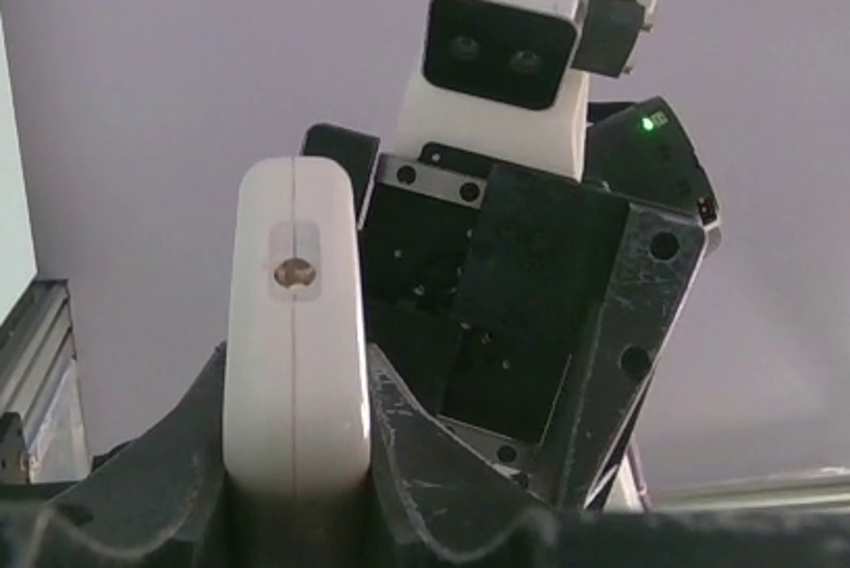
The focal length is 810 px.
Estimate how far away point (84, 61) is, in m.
0.695
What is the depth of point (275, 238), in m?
0.108
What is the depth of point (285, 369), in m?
0.093
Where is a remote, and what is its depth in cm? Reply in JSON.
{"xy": [300, 331], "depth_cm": 9.7}
